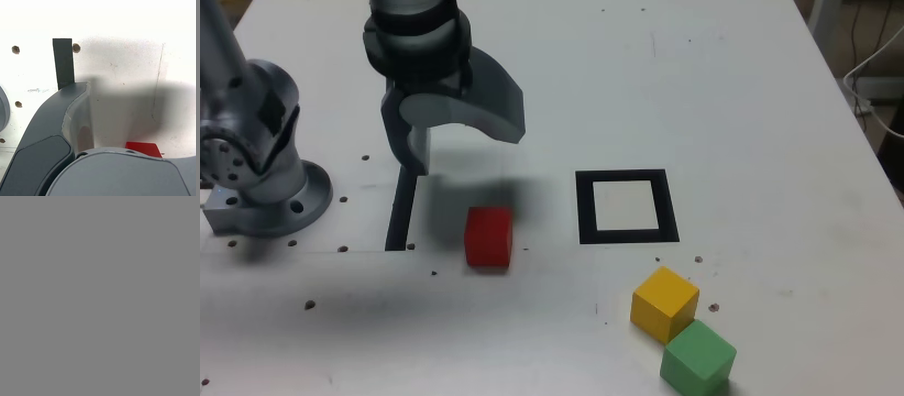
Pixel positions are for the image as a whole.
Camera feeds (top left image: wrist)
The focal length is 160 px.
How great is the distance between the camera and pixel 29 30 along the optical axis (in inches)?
6.20

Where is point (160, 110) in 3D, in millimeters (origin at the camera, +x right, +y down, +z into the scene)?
(75, 15, 198)

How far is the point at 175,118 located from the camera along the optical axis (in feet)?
0.667

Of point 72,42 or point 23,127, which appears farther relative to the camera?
point 23,127

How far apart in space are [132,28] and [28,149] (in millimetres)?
141

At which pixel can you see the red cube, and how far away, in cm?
(143, 148), 21.6 cm

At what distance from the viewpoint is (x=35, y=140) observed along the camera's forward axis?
7.6 cm

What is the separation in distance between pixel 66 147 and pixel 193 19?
0.532 feet

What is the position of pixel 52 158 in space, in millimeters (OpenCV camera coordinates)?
(-19, 25, 67)

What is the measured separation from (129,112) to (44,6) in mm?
145

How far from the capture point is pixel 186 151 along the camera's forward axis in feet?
0.746

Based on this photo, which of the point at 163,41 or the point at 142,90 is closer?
the point at 163,41

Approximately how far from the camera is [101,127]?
210 millimetres

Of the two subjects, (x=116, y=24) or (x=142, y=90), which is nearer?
(x=116, y=24)

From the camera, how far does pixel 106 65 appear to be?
0.570 feet

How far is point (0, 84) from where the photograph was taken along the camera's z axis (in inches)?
7.22

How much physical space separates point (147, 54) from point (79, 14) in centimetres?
7.9

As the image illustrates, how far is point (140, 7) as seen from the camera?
0.150 metres

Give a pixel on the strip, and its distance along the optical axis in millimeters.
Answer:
[63, 63], 173 millimeters
